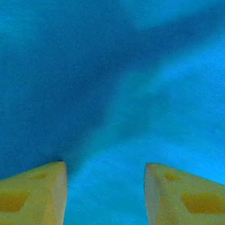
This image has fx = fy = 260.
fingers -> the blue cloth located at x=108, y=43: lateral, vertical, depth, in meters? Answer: right: 0.001, up: 0.040 and forward: 0.031
